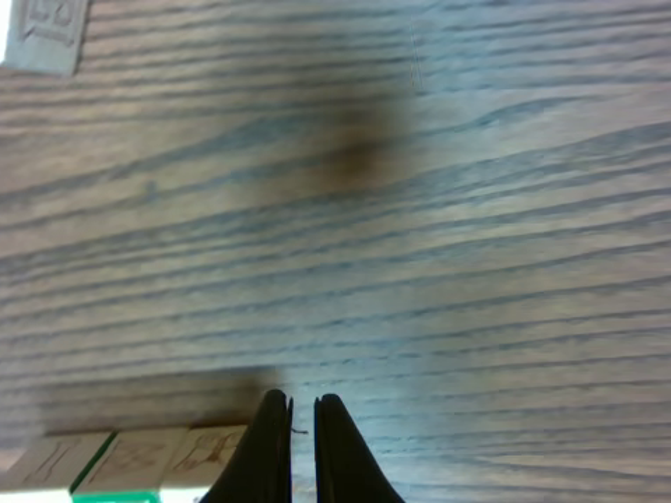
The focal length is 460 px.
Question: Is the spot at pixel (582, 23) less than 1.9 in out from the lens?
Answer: no

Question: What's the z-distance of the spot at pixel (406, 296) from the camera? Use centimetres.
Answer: Somewhere near 14.5 cm.

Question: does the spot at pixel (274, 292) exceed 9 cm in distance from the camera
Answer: yes

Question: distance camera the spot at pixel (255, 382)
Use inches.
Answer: Close to 6.2 in.

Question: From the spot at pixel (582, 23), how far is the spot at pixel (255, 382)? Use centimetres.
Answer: Straight line: 14.5 cm.

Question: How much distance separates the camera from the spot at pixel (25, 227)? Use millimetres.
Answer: Around 145 mm.

